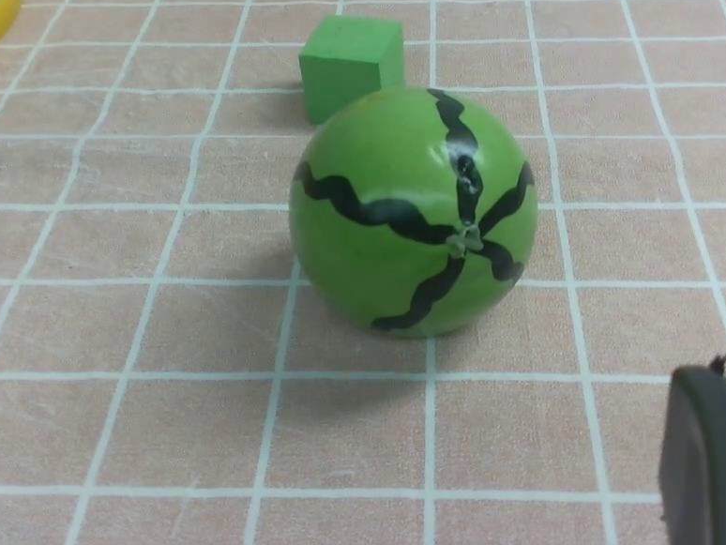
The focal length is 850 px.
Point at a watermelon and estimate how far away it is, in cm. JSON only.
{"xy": [411, 196], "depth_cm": 22.7}
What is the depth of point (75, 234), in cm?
31.9
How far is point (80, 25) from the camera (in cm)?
43.3
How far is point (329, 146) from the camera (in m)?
0.242
